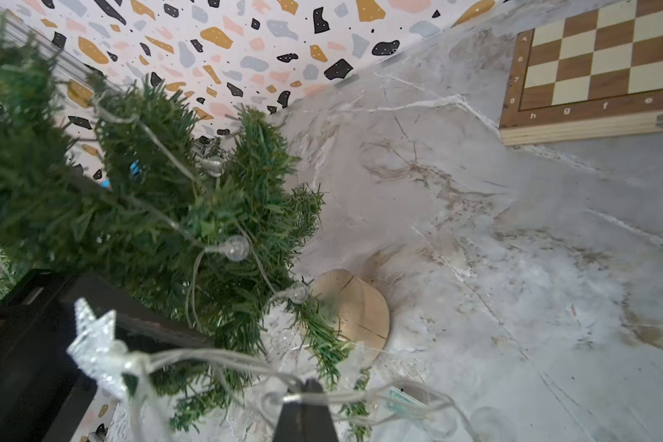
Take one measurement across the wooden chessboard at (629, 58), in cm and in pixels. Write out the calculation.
Real span ≈ 12.2 cm
Edge pixels: (624, 1), (637, 132)
Span in the image = √((637 - 624)² + (132 - 1)²) = 132 px
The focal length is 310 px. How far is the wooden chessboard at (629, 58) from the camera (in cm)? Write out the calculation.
Distance = focal length × real span / span in the image = 310 × 12.2 / 132 = 28.7 cm
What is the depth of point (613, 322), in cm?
23.8
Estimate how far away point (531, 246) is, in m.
0.292
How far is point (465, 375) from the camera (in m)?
0.287
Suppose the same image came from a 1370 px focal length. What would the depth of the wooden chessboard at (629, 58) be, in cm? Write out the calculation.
Distance = focal length × real span / span in the image = 1370 × 12.2 / 132 = 126.6 cm
